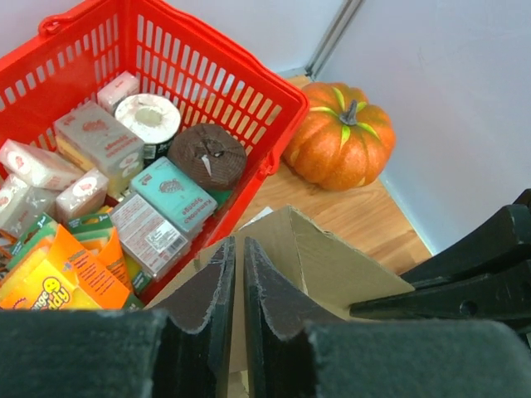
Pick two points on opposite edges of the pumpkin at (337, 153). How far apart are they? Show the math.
Actual size ≈ 21.5 cm
Edge pixels: (327, 189), (357, 88)
Size in the image = √((357 − 327)² + (189 − 88)²) = 105 px
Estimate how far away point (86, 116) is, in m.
0.512
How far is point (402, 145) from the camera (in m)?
0.796
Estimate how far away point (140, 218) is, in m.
0.487
